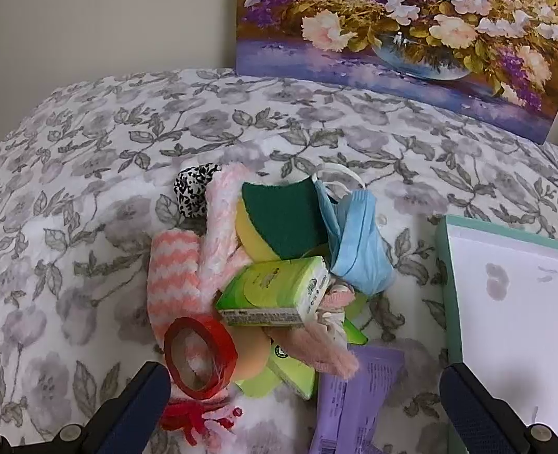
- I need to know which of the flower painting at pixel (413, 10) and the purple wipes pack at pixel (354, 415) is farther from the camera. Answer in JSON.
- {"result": "flower painting"}
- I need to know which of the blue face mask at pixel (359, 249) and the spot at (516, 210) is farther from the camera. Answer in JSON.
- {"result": "spot at (516, 210)"}
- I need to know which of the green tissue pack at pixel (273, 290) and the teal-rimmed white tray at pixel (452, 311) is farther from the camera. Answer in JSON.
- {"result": "teal-rimmed white tray"}
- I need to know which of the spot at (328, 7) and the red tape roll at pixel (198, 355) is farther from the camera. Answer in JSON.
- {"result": "spot at (328, 7)"}
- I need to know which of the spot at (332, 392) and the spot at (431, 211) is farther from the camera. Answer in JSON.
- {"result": "spot at (431, 211)"}
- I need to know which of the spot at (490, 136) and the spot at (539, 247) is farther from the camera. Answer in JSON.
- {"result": "spot at (490, 136)"}
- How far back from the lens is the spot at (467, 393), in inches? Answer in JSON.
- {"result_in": 3.0}
